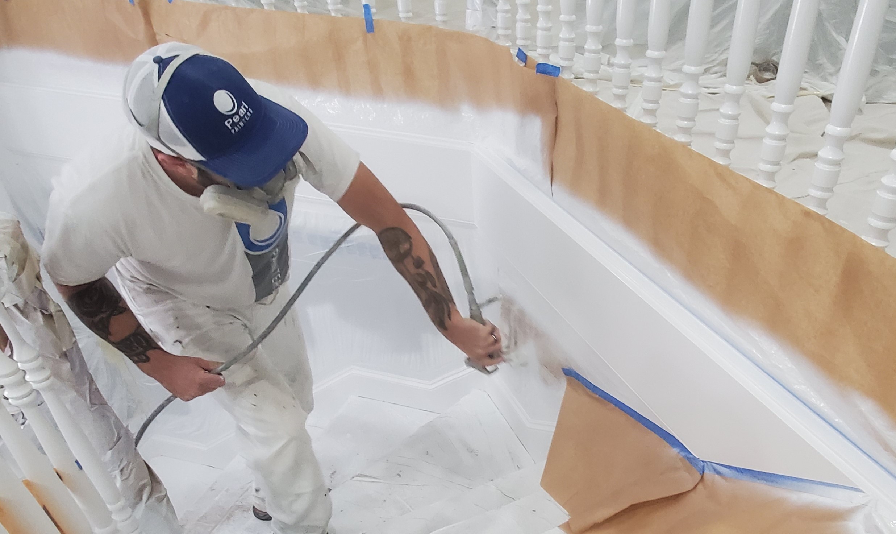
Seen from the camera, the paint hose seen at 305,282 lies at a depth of 5.5 feet.
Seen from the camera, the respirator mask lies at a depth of 3.9 feet.
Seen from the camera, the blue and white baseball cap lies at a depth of 3.4 feet.
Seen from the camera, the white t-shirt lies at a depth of 4.1 feet.
